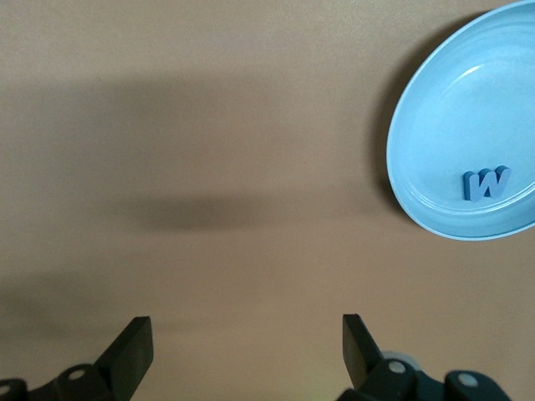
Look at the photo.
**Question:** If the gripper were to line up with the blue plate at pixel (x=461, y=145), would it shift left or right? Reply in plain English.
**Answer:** Relative to my fingers, the blue plate at pixel (x=461, y=145) is on my right.

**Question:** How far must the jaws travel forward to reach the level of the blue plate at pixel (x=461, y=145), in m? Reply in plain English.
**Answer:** The approach depth from the fingertips to the blue plate at pixel (x=461, y=145) is about 0.132 m.

